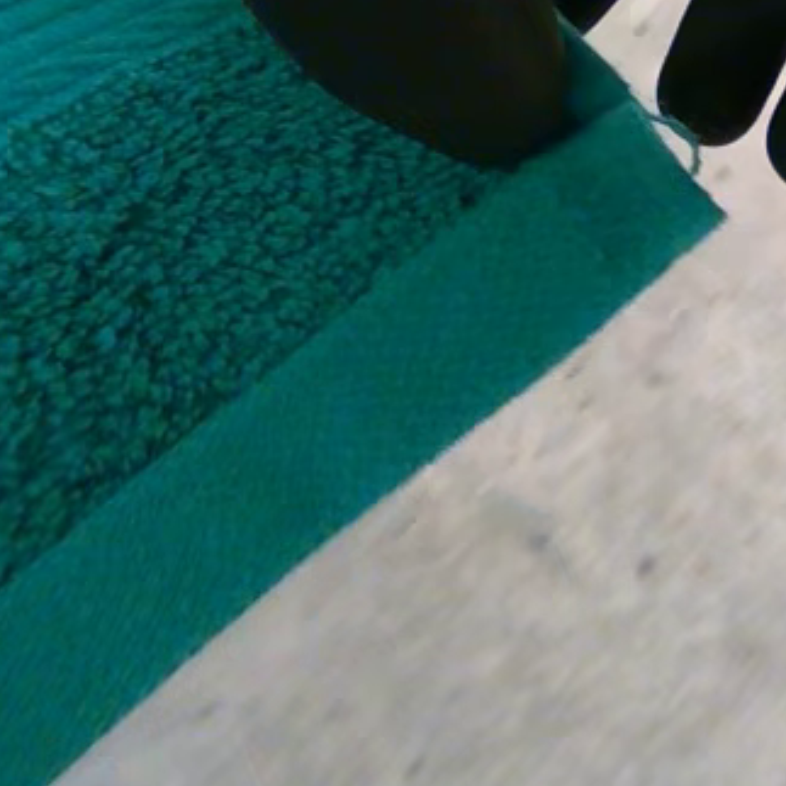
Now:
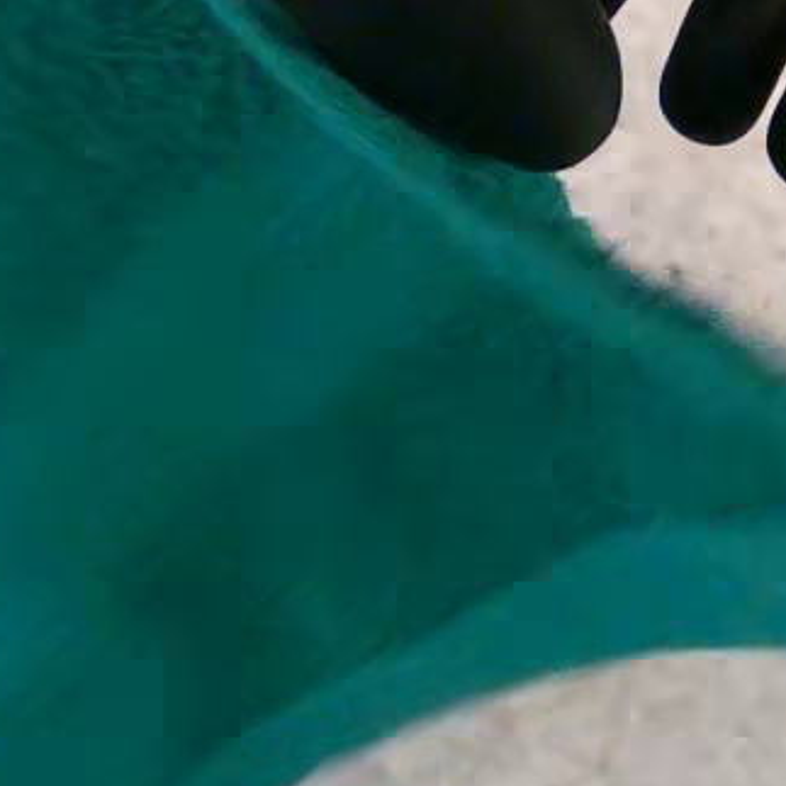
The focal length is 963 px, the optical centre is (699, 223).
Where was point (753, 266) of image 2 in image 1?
[727, 555]
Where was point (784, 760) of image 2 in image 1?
out of view
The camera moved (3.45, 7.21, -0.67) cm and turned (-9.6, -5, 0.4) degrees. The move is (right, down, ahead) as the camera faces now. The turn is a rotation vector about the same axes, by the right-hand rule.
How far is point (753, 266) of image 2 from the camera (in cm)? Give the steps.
Same point in image 1: (727, 555)
Lens distortion: small
Without the rotation = (727, 555) rotated by (9.6, 5, -0.4) degrees = (810, 384)
Shift in y = 384 - 266 = 118 px
Pixels from centre = 384 - 223 = 161 px
Depth = (focal length * move down - pixels from centre * move ahead) / shift = (963 * 7.21 - 161 * (-0.67)) / 118 = (6943.23 - (-107.87)) / 118 = 7051.1 / 118 = 59.8 cm
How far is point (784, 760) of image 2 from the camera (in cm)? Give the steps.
Same point in image 1: out of view, so can't triangulate
Estimated depth ~ 50.9 cm
